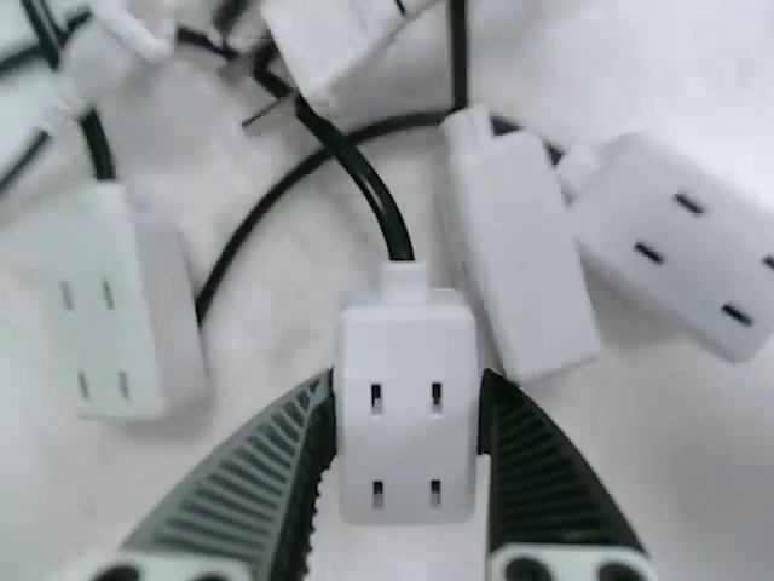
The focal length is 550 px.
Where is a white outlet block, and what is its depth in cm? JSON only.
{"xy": [405, 429], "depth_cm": 10.9}
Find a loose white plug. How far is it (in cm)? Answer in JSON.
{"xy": [321, 50], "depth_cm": 10.8}
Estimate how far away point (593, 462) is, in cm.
14.0
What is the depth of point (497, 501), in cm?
8.8
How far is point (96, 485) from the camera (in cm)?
15.6
